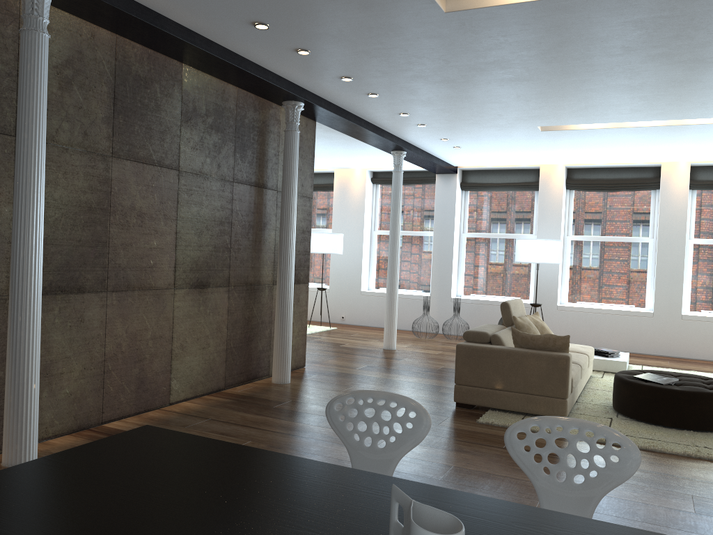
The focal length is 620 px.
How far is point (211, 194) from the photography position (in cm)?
562

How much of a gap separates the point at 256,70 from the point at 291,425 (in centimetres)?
305

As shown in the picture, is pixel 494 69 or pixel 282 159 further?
pixel 282 159

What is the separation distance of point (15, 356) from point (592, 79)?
497 centimetres

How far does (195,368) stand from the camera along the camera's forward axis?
5547mm

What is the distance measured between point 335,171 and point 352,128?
15.2ft

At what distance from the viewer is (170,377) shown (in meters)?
5.27

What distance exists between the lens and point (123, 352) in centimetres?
478

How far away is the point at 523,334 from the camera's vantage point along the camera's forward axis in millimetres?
5514

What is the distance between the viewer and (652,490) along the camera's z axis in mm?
3784

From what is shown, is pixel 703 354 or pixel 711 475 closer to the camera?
pixel 711 475

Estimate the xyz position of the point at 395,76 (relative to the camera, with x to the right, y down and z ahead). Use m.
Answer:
(0.36, -1.74, 5.61)

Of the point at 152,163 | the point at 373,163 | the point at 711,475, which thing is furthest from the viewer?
the point at 373,163

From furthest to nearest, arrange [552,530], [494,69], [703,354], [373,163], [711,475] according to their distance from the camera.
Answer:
[373,163] → [703,354] → [494,69] → [711,475] → [552,530]

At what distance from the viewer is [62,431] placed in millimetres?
4310

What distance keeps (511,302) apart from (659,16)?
329 centimetres

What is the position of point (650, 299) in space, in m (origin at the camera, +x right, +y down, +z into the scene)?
(4.76, 0.52, 9.99)

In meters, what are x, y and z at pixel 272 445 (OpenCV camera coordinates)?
(-0.59, 1.25, 4.32)

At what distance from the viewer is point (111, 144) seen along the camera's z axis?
457 centimetres

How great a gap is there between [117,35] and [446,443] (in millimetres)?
3874

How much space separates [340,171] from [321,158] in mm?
1430

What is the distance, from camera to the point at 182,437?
204 cm
